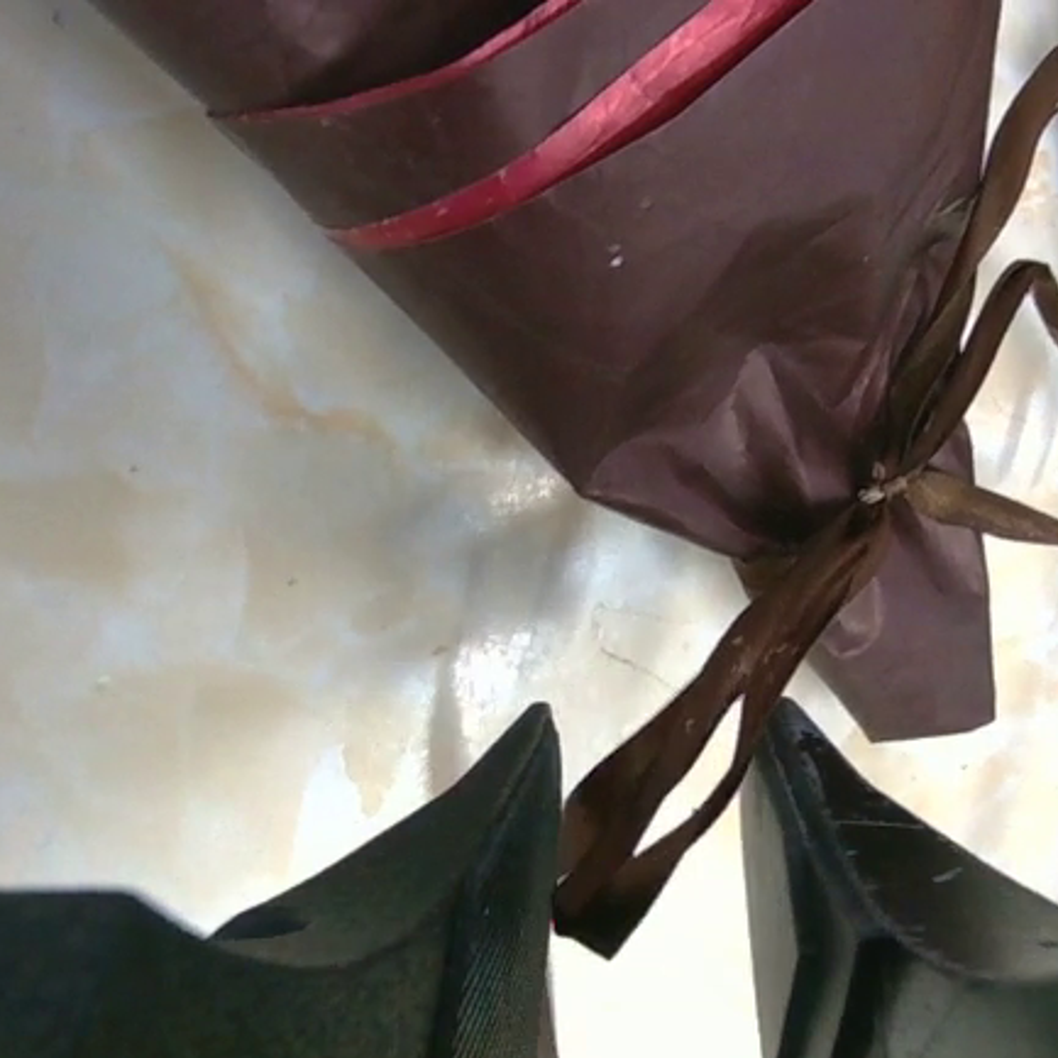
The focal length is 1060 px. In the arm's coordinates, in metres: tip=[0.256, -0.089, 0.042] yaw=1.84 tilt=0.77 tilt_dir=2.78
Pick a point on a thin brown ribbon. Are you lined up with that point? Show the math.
Thin brown ribbon: pixel (612, 873)
Spot straight below the gripper: (662, 723)
Gap right in the image: about -0.014 m
Gap up in the image: about -0.014 m
Image right, in the arm's axes = (cos(yaw), sin(yaw)) = (cos(1.84), sin(1.84)) = (-0.266, 0.964)
Image up, in the arm's axes = (-sin(yaw), cos(yaw)) = (-0.964, -0.266)
Move = gap right * image right + gap up * image up = -0.014 * (-0.266, 0.964) + (-0.014) * (-0.964, -0.266) = (0.017, -0.010) m
Goal = tip + move = (0.256, -0.089) + (0.017, -0.010) = (0.273, -0.099) m
Length of the move = sqrt(0.017^2 + (-0.010)^2) = 0.01972 m
Lined up (within 0.02 m)? 0.01972 < 0.02, so yes
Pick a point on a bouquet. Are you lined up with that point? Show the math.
Bouquet: pixel (663, 194)
Spot straight below the gripper: (662, 723)
Gap right in the image: about -0.013 m
Gap up in the image: about 0.068 m
Image right, in the arm's axes = (cos(yaw), sin(yaw)) = (cos(1.84), sin(1.84)) = (-0.266, 0.964)
Image up, in the arm's axes = (-sin(yaw), cos(yaw)) = (-0.964, -0.266)
Move = gap right * image right + gap up * image up = -0.013 * (-0.266, 0.964) + 0.068 * (-0.964, -0.266) = (-0.062, -0.031) m
Goal = tip + move = (0.256, -0.089) + (-0.062, -0.031) = (0.194, -0.120) m
Length of the move = sqrt((-0.062)^2 + (-0.031)^2) = 0.069 m
Lined up (within 0.02 m)? 0.069 >= 0.02, so no
